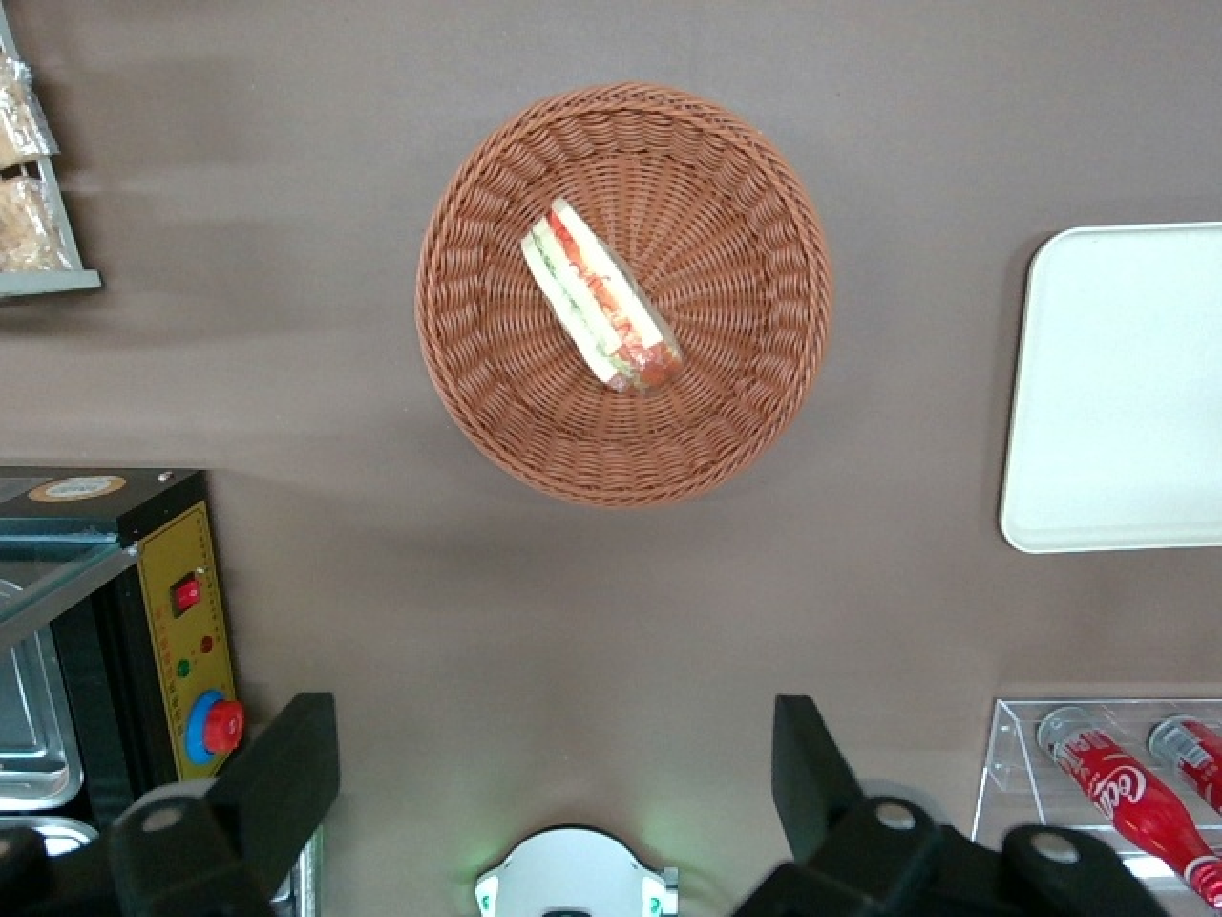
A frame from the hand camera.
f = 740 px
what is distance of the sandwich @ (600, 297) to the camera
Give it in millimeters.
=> 477 millimeters
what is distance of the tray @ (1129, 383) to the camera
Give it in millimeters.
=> 595 millimeters
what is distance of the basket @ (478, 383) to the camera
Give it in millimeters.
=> 562 millimeters
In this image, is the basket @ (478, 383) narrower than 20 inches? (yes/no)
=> yes
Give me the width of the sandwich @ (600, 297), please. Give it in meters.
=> 0.053 meters
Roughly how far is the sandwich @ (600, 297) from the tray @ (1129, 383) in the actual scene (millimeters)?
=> 443 millimeters
